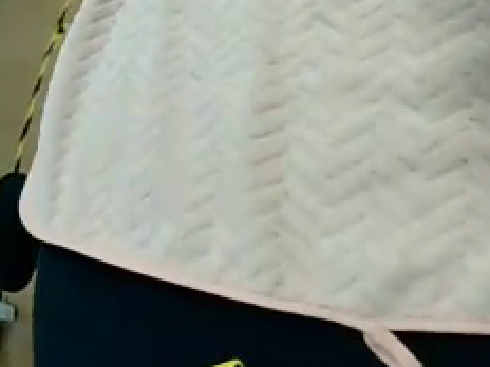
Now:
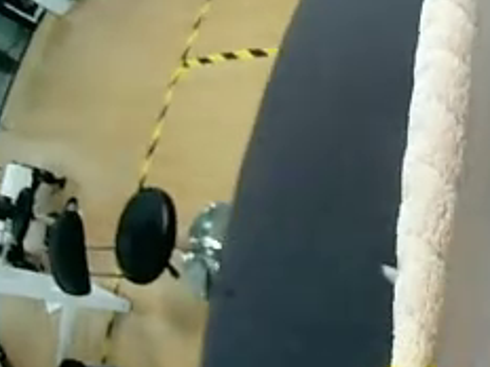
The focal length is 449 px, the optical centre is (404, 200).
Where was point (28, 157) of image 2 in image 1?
out of view
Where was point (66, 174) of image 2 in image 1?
out of view
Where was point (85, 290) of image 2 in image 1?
out of view
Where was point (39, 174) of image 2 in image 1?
out of view
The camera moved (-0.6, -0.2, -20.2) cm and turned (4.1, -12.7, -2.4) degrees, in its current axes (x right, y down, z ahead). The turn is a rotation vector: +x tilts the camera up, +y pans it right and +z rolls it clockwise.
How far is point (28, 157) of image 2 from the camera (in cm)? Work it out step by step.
In image 1: out of view, so can't triangulate
Depth by eye ≈ 241.9 cm
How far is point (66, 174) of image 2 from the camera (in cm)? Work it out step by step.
In image 1: out of view, so can't triangulate
Depth by eye ≈ 208.6 cm
